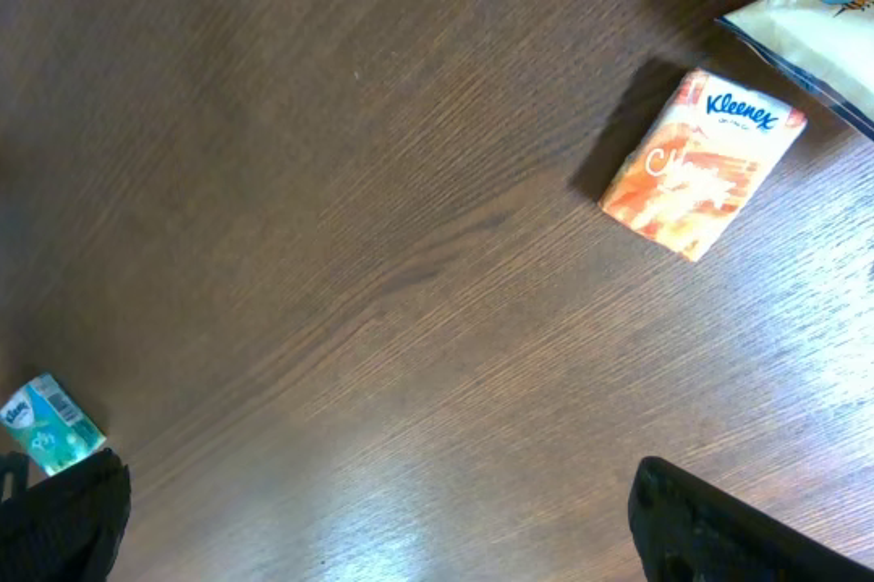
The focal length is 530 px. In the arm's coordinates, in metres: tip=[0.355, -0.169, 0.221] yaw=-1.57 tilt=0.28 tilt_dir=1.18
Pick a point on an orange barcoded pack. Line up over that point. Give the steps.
Orange barcoded pack: at (722, 136)
Going straight down, the gripper lands at: (482, 230)
Gap right in the image: about 0.105 m
Gap up in the image: about 0.055 m
Image right, in the arm's axes = (cos(yaw), sin(yaw)) = (cos(-1.57), sin(-1.57)) = (0.001, -1.000)
Image up, in the arm's axes = (-sin(yaw), cos(yaw)) = (1.000, 0.001)
Move = gap right * image right + gap up * image up = 0.105 * (0.001, -1.000) + 0.055 * (1.000, 0.001) = (0.055, -0.105) m
New position = tip + move = (0.355, -0.169) + (0.055, -0.105) = (0.410, -0.274) m
Distance to move = sqrt(0.055^2 + (-0.105)^2) = 0.119 m
Already lined up (within 0.02 m)? 0.119 >= 0.02, so no
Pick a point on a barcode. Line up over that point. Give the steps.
Barcode: at (67, 411)
Going straight down, the gripper lands at: (482, 230)
Gap right in the image: about -0.325 m
Gap up in the image: about -0.169 m
Image right, in the arm's axes = (cos(yaw), sin(yaw)) = (cos(-1.57), sin(-1.57)) = (0.001, -1.000)
Image up, in the arm's axes = (-sin(yaw), cos(yaw)) = (1.000, 0.001)
Move = gap right * image right + gap up * image up = -0.325 * (0.001, -1.000) + (-0.169) * (1.000, 0.001) = (-0.169, 0.325) m
New position = tip + move = (0.355, -0.169) + (-0.169, 0.325) = (0.186, 0.156) m
Distance to move = sqrt((-0.169)^2 + 0.325^2) = 0.366 m
Already lined up (within 0.02 m)? 0.366 >= 0.02, so no
